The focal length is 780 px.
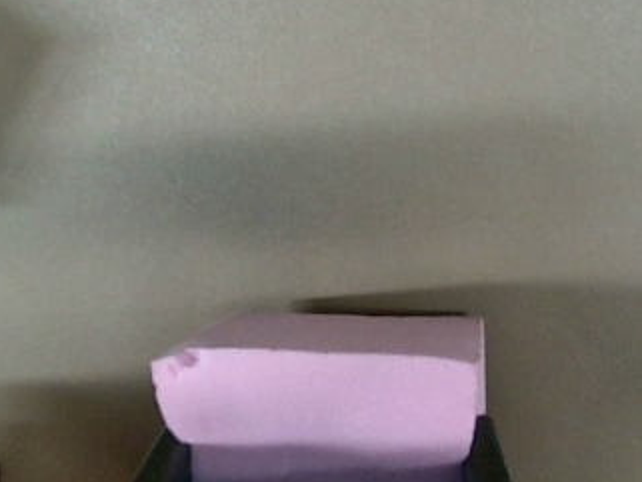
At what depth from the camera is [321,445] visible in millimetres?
142

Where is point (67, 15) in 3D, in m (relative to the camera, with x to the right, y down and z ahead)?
(-0.072, -0.064, 0.219)

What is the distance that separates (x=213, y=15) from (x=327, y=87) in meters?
0.037

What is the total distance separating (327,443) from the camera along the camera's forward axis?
14.2 cm

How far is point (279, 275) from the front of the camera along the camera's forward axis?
0.217 m

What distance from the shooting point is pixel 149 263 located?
9.00 inches

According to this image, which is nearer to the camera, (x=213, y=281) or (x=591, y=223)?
(x=591, y=223)

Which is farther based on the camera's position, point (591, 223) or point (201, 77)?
point (201, 77)

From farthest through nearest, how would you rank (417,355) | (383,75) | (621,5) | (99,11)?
(99,11)
(383,75)
(621,5)
(417,355)

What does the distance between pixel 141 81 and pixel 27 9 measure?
4.1cm

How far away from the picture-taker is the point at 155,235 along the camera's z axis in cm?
22.6

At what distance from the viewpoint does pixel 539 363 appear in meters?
0.200

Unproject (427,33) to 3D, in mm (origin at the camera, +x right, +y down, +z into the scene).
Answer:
(27, -52, 189)

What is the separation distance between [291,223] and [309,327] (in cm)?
3.9

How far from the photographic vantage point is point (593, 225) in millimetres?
188

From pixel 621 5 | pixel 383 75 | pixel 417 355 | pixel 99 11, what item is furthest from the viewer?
pixel 99 11

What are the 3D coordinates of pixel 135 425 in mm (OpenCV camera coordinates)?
(-55, 55, 243)

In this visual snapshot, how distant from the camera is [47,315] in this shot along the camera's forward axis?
0.244 m

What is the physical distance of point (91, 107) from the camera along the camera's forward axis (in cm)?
22.3

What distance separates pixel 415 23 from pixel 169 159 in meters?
0.079

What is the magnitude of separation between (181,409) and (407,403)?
4.2cm

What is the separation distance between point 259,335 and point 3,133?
0.119 meters
